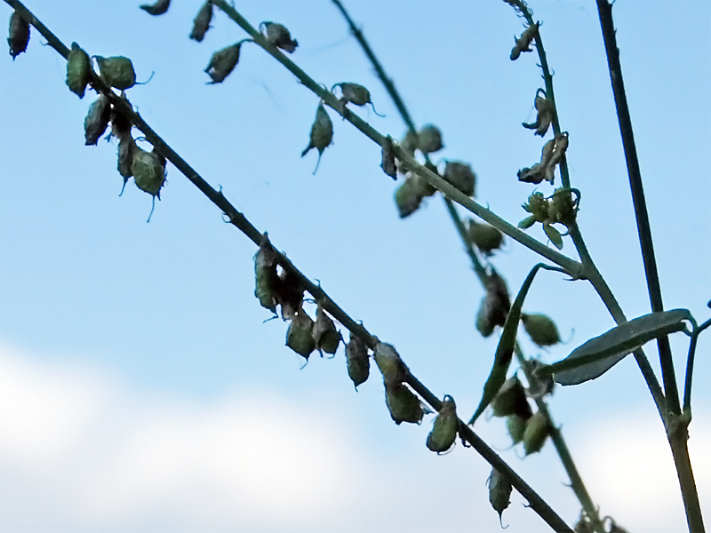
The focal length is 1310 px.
Not the pixel distance, the real one: how far is the hairy pod seen at [443, 427] from the green leaf seen at [614, 346]? Round it. -> about 2 cm
What distance is the dried seed pod seen at [267, 275] from the camera at? Round it. -> about 12 cm
Could you estimate how far the green leaf seen at [614, 346] is from the camera? Round it. -> about 11 cm
